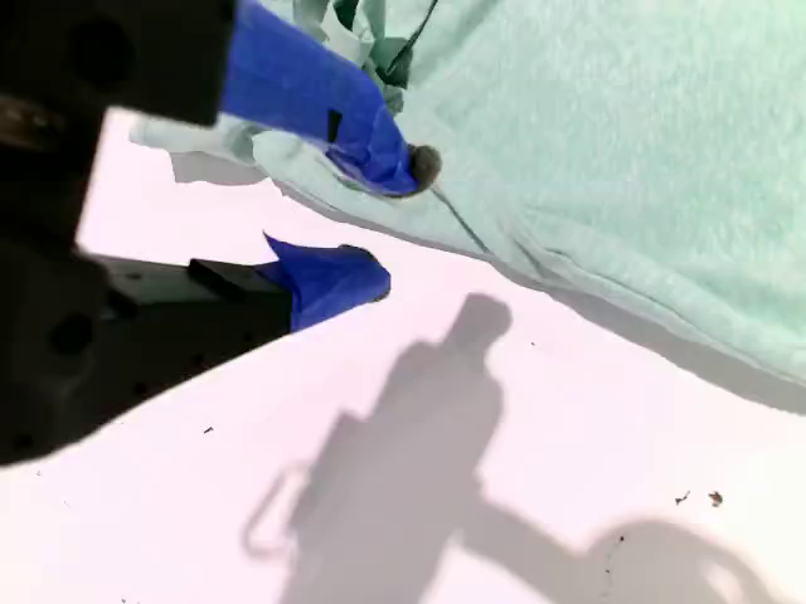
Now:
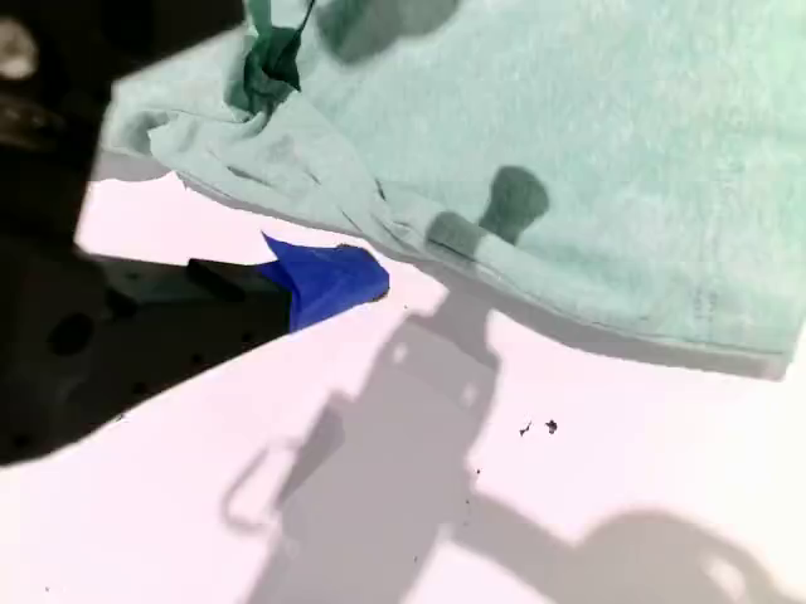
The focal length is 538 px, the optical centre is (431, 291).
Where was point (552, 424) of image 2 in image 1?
[719, 497]
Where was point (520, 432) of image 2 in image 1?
[679, 502]
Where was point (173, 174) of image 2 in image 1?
[269, 180]
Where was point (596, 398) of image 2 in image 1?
[780, 474]
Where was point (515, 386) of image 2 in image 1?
[673, 449]
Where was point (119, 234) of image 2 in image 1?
[211, 240]
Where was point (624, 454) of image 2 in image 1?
out of view
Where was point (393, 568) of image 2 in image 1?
out of view
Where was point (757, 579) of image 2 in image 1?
out of view
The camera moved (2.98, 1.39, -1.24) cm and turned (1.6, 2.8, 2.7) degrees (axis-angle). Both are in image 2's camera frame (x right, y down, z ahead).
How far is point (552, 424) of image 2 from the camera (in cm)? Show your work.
In image 1: (719, 497)
Lens distortion: too large to triangulate
Estimated depth ≈ 13.7 cm
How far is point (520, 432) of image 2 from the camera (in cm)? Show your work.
In image 1: (679, 502)
Lens distortion: too large to triangulate
Estimated depth ≈ 13.9 cm
